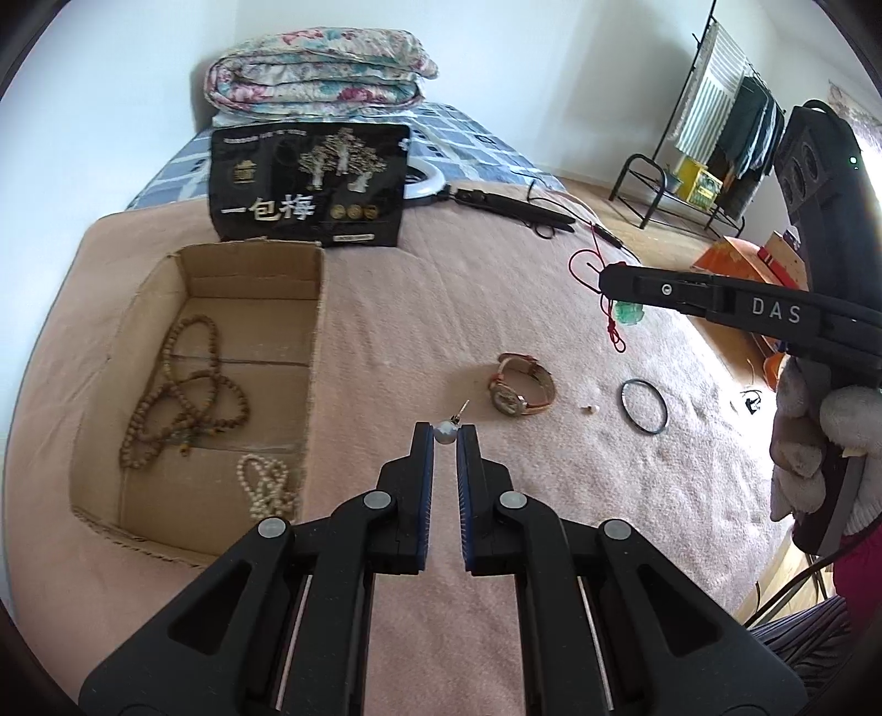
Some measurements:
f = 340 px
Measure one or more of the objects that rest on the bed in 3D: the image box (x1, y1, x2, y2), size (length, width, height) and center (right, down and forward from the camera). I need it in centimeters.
1. wristwatch: [488, 352, 556, 417]; [6.0, 5.6, 1.9]; [7.3, 2.7, 29.3] cm

